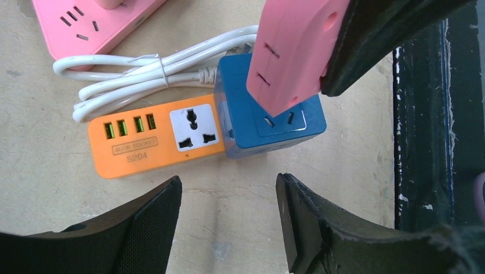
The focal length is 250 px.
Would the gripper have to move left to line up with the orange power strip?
yep
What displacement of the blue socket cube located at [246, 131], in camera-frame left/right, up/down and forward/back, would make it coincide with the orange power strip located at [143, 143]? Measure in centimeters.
left 8.0 cm, down 0.8 cm, forward 4.5 cm
